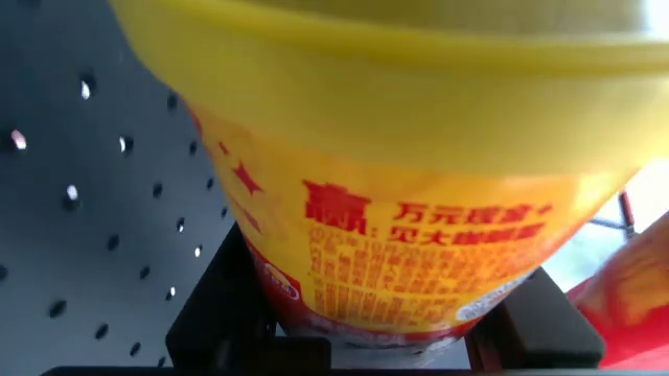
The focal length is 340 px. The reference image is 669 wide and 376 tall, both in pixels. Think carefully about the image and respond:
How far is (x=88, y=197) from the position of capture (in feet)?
0.370

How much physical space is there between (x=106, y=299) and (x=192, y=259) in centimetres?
5.0

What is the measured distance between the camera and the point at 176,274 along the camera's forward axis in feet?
0.549

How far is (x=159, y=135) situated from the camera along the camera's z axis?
134 millimetres

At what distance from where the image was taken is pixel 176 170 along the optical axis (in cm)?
14.9

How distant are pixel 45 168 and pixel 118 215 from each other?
1.29 inches

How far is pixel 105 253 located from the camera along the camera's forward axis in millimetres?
125

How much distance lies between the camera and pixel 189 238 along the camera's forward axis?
171 mm

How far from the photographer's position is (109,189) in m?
0.120

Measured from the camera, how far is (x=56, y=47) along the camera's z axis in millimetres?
92

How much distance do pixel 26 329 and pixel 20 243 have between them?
0.029m

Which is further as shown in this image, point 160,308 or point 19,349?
point 160,308

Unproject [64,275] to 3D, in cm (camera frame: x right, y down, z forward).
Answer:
(-8.9, 2.7, 11.1)

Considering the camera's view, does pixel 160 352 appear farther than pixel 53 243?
Yes

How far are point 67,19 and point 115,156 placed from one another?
0.044 m

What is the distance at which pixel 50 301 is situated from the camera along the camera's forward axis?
109 millimetres

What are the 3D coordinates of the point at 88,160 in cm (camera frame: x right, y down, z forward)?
(-8.0, -1.0, 10.9)

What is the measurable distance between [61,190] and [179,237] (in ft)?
0.210

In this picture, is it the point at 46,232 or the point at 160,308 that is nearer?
the point at 46,232

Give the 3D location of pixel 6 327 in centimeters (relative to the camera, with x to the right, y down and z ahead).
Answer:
(-9.6, 4.0, 9.9)

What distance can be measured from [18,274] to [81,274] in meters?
0.021
